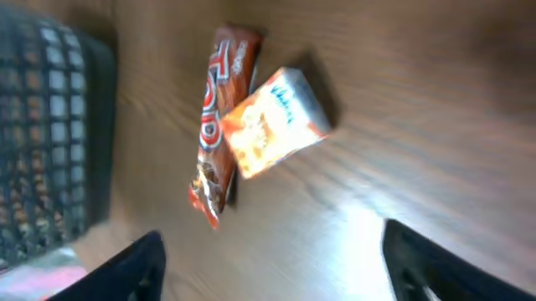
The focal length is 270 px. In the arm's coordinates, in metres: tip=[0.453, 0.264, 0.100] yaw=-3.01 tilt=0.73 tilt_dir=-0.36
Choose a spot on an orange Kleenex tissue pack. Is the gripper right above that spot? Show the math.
Orange Kleenex tissue pack: pixel (276, 124)
Where the gripper would land: (367, 188)
Error right in the image ≈ -0.052 m
Error up in the image ≈ 0.042 m
Image right, in the arm's axes = (cos(yaw), sin(yaw)) = (cos(-3.01), sin(-3.01)) = (-0.991, -0.131)
Image up, in the arm's axes = (-sin(yaw), cos(yaw)) = (0.131, -0.991)
Move = error right × image right + error up × image up = -0.052 × (-0.991, -0.131) + 0.042 × (0.131, -0.991) = (0.057, -0.035) m
Goal = tip + move = (0.453, 0.264) + (0.057, -0.035) = (0.510, 0.229) m
Length of the move = √(0.057² + (-0.035)²) = 0.067 m
Lined up (within 0.02 m)? 0.067 ≥ 0.02, so no
